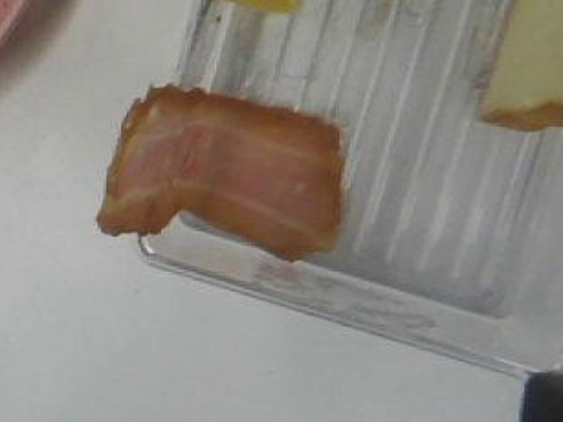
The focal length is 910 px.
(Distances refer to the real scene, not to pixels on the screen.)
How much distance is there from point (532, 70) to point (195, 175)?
110 mm

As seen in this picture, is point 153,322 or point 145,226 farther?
point 153,322

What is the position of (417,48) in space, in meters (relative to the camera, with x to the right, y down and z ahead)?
(0.045, -0.054, 0.315)

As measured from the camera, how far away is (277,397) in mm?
327

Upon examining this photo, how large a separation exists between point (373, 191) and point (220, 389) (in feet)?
0.290

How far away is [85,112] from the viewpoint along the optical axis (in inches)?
12.51

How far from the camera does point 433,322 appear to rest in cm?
32.4

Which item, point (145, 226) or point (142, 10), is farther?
point (142, 10)

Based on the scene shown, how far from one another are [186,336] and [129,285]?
0.090 feet

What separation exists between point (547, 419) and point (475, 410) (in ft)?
0.721

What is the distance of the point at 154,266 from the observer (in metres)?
0.319

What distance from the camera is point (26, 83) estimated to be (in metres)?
0.317

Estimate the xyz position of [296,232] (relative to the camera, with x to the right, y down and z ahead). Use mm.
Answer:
(5, 7, 313)

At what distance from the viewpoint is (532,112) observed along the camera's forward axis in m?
0.287

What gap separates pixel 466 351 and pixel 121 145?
0.511 feet

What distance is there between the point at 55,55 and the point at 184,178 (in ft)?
0.216

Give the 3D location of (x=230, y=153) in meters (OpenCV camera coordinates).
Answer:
(-0.017, -0.020, 0.311)

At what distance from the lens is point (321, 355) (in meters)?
0.326

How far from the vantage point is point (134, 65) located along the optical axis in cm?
31.6

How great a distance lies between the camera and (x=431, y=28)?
31.4 centimetres
